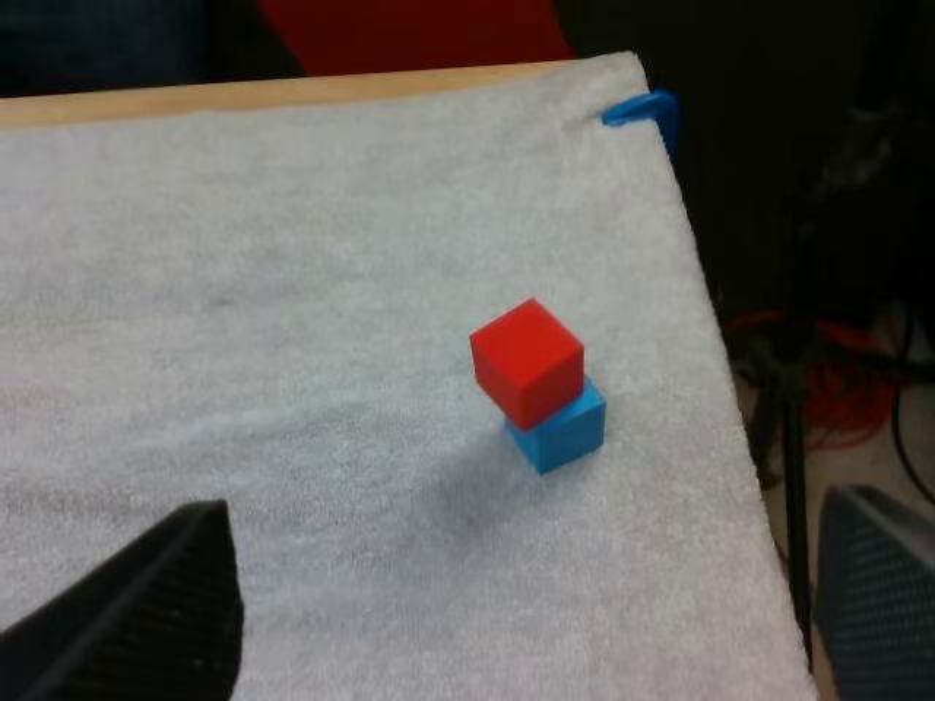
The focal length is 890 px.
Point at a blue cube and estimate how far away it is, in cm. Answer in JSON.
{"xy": [570, 434], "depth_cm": 42.1}
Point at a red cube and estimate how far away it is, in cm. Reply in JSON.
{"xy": [528, 357], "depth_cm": 39.0}
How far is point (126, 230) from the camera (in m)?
0.564
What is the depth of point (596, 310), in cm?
50.3
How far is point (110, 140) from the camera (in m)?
0.617
